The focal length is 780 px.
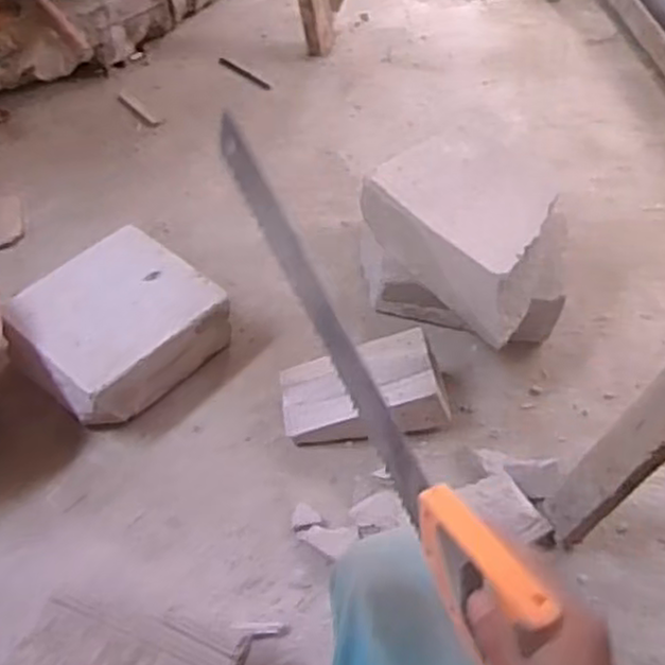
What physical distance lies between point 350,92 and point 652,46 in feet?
2.064

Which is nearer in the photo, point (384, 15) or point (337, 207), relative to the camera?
point (337, 207)

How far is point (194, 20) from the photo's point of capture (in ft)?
5.126

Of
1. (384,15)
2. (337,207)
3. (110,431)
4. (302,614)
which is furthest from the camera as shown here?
(384,15)

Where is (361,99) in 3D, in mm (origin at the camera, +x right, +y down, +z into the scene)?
(53, -431, 1437)

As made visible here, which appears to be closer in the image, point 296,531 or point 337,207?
point 296,531

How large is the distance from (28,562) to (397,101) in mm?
1003

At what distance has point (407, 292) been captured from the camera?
3.553 feet

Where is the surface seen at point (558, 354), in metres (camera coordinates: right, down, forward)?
(0.322, 0.032, 1.112)

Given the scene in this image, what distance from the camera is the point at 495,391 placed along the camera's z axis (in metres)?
1.066

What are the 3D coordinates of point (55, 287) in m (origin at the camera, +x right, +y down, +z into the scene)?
(-0.350, -0.056, 0.985)

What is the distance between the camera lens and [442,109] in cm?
145.0

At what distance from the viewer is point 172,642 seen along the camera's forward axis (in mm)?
756

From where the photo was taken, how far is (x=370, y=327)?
113.6 centimetres

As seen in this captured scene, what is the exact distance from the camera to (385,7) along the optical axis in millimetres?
1619

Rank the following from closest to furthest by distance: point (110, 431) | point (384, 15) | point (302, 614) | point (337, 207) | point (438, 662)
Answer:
1. point (438, 662)
2. point (302, 614)
3. point (110, 431)
4. point (337, 207)
5. point (384, 15)

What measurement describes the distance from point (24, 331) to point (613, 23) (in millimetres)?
1324

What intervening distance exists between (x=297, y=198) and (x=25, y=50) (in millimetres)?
543

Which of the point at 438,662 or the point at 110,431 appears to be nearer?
the point at 438,662

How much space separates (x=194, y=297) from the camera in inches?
39.73

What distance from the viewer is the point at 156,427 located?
1.001 meters

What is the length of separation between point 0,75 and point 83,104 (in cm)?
13.9

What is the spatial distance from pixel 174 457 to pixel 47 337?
0.214m
